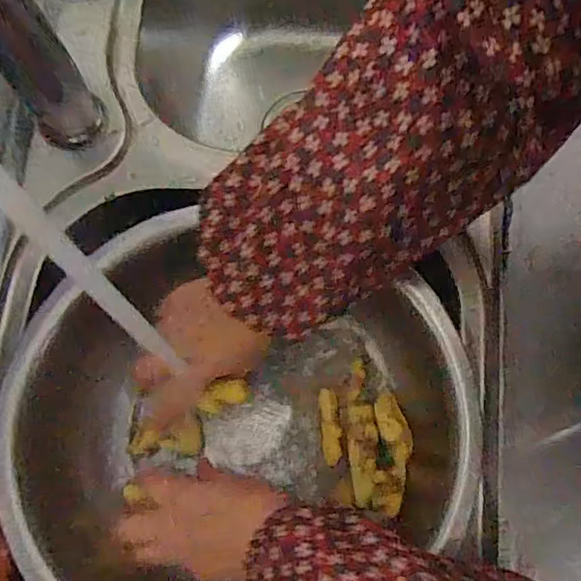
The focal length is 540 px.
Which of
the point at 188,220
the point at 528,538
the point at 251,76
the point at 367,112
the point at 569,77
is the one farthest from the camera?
the point at 251,76

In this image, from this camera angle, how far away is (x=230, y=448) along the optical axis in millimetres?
483

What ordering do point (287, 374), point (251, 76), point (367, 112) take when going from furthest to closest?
1. point (251, 76)
2. point (287, 374)
3. point (367, 112)

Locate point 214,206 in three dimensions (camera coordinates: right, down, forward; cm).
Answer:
(-4.7, -5.1, 35.3)

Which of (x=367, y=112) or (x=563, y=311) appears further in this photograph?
(x=563, y=311)

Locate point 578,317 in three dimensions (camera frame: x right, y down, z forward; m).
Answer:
(0.212, 0.020, 0.386)

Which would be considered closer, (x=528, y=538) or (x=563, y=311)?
(x=528, y=538)

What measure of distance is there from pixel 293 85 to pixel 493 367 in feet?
1.450

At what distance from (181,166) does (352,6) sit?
0.364 m

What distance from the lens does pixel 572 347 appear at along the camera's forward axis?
382mm

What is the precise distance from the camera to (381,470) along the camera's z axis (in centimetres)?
42.6

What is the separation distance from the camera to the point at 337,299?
1.137 feet

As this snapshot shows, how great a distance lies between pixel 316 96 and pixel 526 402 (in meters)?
0.251

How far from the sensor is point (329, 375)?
48.2 cm

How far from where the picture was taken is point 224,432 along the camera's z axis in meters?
0.488

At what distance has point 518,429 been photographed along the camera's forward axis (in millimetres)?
369

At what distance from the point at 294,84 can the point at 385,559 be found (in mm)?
565

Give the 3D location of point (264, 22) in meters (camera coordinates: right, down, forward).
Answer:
(-0.028, -0.317, 0.695)

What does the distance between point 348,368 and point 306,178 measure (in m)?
0.216

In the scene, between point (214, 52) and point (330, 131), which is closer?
point (330, 131)

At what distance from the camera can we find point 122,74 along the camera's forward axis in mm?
482

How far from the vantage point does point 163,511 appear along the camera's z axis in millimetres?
375
